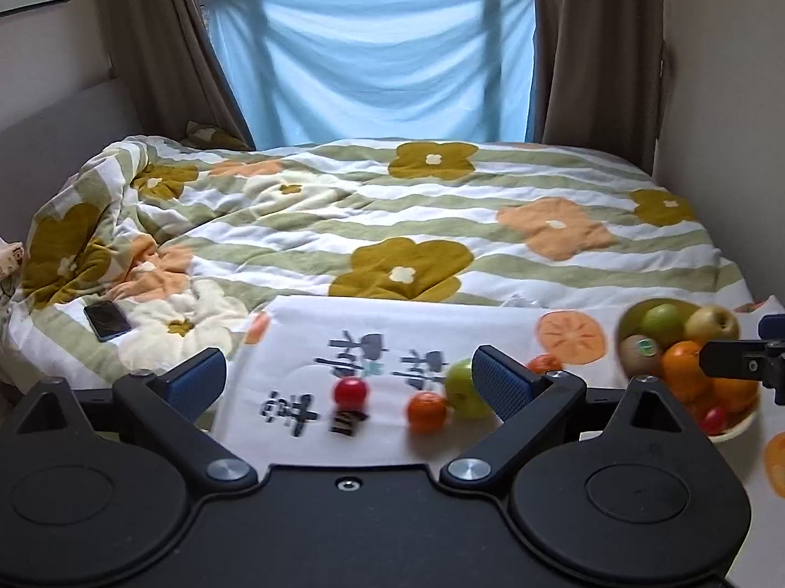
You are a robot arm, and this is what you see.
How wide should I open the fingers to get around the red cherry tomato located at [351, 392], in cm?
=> 3.0
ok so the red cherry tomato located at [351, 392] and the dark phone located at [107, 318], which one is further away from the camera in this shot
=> dark phone
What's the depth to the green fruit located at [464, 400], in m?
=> 0.313
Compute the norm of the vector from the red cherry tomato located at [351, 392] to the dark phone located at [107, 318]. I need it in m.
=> 0.665
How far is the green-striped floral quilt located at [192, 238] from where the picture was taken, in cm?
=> 100.9
